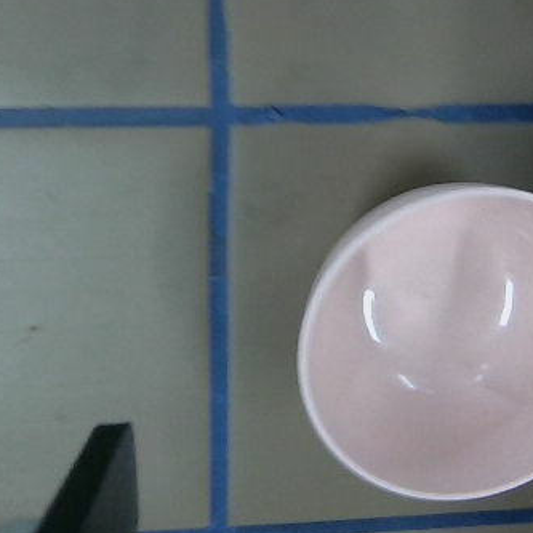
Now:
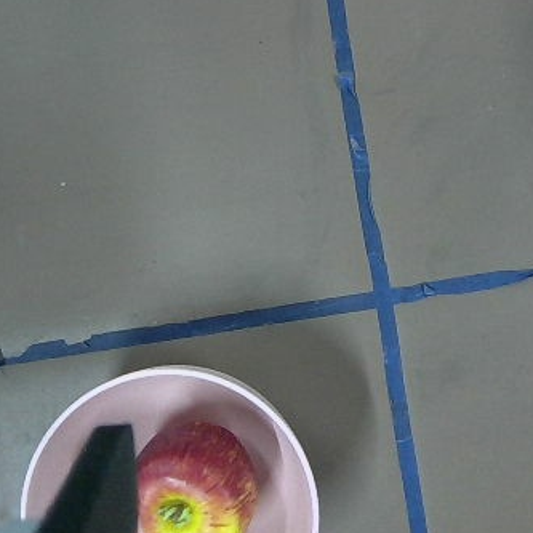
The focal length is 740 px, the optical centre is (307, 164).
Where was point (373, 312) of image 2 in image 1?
[206, 131]
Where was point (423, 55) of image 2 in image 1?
out of view
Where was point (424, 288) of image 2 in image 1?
[271, 112]
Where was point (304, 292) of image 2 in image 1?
[124, 94]
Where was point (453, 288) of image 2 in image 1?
[306, 117]
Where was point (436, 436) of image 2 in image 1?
[258, 277]
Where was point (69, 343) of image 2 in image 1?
out of view
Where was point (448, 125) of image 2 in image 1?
out of view
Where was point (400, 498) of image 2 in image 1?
[208, 338]
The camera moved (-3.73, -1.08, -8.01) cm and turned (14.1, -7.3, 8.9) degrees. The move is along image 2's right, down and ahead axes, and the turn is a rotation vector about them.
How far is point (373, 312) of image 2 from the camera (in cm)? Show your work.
Match in image 1: (206, 131)
Lens distortion: small
Without the rotation = (206, 131) rotated by (-14.1, 7.3, -8.9) degrees = (310, 323)
Shift in x = 310 − 373 = -63 px
Pixels from centre = 310 − 307 = 3 px
Depth = (focal length × move right − pixels from centre × move ahead) ÷ shift = (740 × (-3.73) − 3 × (-8.01)) ÷ (-63) = (-2760.2 − (-24.03)) ÷ (-63) = -2736.17 ÷ (-63) = 43.4 cm
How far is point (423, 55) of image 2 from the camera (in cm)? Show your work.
Match in image 1: out of view, so can't triangulate
Estimated depth ≈ 43.4 cm
